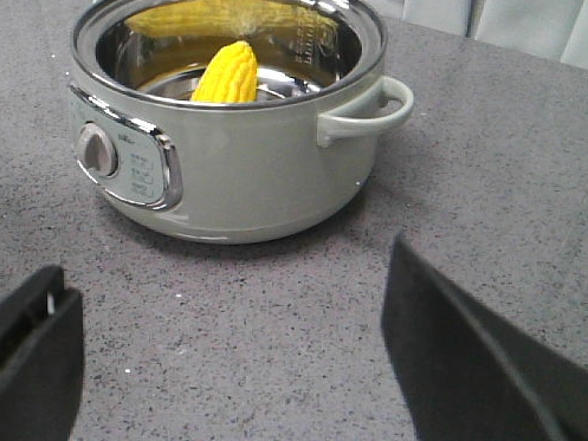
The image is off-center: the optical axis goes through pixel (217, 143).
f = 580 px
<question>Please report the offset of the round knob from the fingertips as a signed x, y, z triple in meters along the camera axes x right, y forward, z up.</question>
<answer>(-0.087, 0.286, 0.026)</answer>
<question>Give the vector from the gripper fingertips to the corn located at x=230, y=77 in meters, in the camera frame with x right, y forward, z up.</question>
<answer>(0.007, 0.357, 0.086)</answer>
